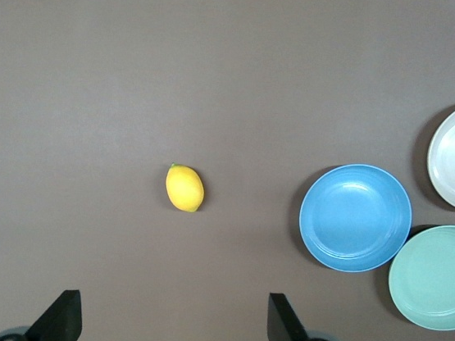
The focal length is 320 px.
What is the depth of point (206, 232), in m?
0.614
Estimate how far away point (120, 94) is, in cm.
59.3
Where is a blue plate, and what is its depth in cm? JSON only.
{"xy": [355, 210], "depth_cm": 58.3}
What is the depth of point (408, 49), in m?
0.553
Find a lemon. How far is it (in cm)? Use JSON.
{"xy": [184, 185], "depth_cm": 55.5}
